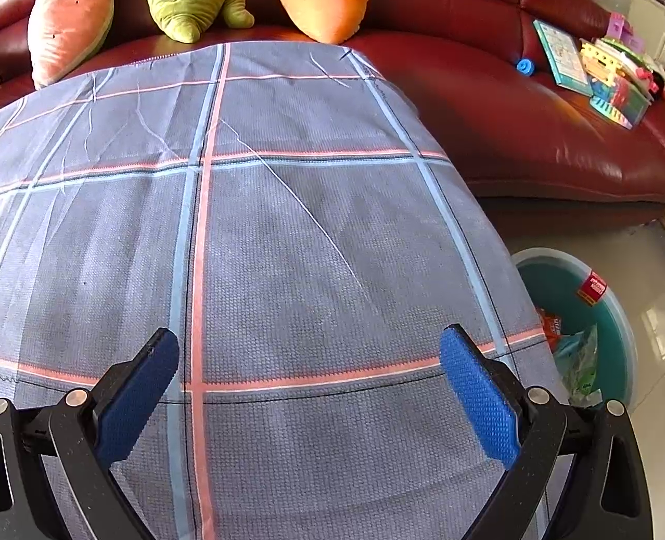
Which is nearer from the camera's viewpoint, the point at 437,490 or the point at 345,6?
the point at 437,490

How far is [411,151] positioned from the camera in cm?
24.6

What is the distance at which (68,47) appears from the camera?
410mm

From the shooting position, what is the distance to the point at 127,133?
0.228m

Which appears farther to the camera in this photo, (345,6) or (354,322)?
(345,6)

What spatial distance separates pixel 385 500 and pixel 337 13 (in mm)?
811

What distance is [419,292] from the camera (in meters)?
0.178

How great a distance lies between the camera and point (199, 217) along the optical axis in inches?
7.37

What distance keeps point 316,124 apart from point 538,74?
3.533 feet

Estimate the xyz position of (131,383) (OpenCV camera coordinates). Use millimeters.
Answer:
(-55, 34, 73)

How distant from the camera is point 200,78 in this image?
0.291 meters

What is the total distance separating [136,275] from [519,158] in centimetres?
57.6

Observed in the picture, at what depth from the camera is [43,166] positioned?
0.196 meters

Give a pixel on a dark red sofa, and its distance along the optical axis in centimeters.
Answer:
(496, 114), 46.8 centimeters

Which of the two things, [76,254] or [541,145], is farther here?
[541,145]

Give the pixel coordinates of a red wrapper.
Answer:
(592, 288)

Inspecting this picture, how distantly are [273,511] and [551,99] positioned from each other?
2.877 feet

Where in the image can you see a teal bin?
[618, 353]

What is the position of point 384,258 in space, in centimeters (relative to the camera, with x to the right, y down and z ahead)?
(3.0, -0.6, 18.7)

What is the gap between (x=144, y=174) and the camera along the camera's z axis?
0.202 m
